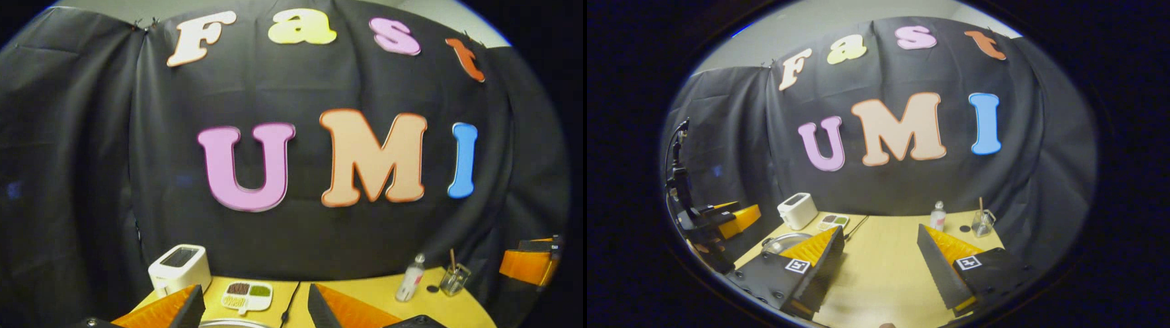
Give me the range from the camera to the white toaster located at (180, 267).
471 millimeters.

Is it the case that the small bottle located at (409, 279) is closer to the camera than pixel (202, 202)?
Yes

please estimate depth for pixel (170, 221)
Looks like 646 millimeters.

Let me know the depth of pixel (423, 267).
Estimated at 465 millimeters.

what is distance of pixel (251, 166) to the camera
It's 620 millimeters away.

I'd like the distance from the camera to pixel (317, 129).
Its depth is about 591 millimeters.

I'm trying to tell which is farther from the camera, pixel (211, 311) or pixel (280, 244).
It's pixel (280, 244).

